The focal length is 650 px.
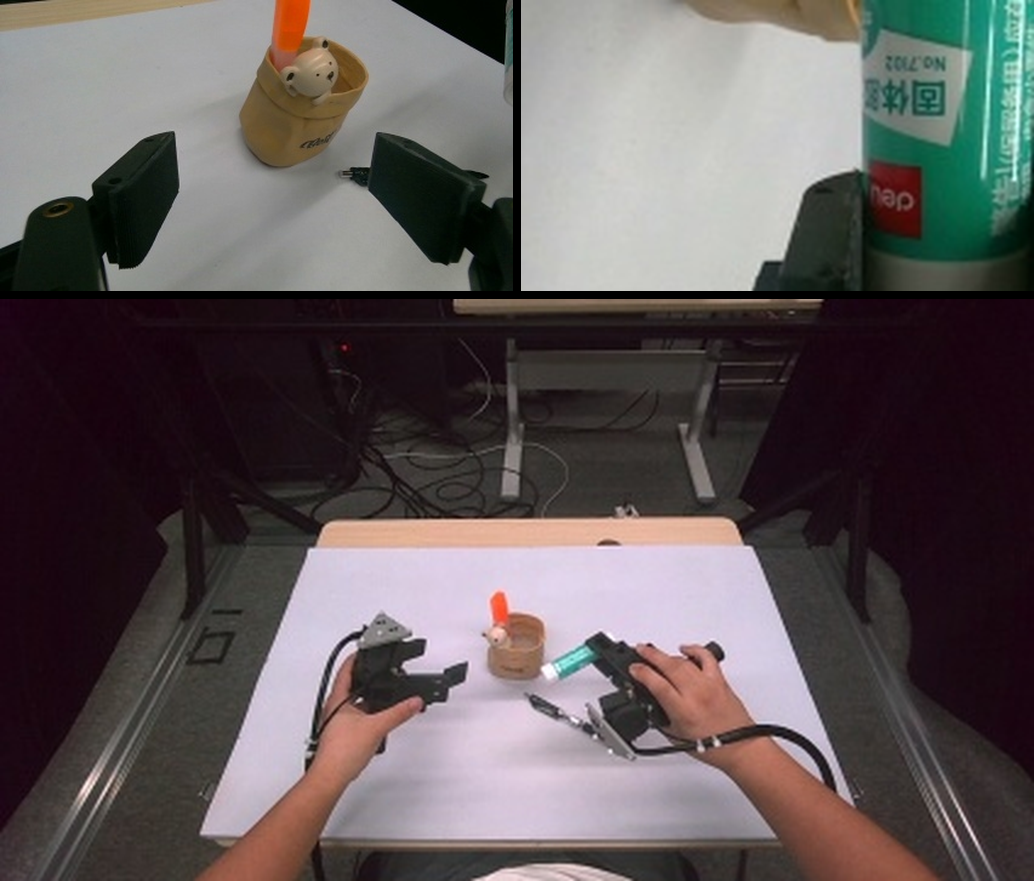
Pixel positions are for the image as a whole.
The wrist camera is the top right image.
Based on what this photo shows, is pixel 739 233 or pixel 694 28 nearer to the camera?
pixel 694 28

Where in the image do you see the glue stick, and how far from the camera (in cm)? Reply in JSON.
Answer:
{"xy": [955, 57], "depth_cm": 7.2}

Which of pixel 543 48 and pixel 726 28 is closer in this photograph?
pixel 543 48

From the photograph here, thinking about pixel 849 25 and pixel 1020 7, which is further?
pixel 849 25

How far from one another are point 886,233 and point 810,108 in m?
0.27

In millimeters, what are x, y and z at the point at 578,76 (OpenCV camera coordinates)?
(-58, -20, 206)

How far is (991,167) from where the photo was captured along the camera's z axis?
0.240ft

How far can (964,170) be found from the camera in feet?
0.24

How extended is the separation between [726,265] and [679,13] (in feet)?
0.40

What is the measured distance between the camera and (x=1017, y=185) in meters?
0.08

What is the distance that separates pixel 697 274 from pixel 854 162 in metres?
0.16

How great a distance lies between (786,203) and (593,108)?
151mm

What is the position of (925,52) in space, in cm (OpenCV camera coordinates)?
(1.7, -1.1, 7.2)

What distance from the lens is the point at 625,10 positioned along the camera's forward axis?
217 mm

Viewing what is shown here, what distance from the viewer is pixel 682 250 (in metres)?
0.27

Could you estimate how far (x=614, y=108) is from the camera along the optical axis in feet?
0.73

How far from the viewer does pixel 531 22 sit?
0.19 meters

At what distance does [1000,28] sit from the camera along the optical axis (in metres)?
0.07
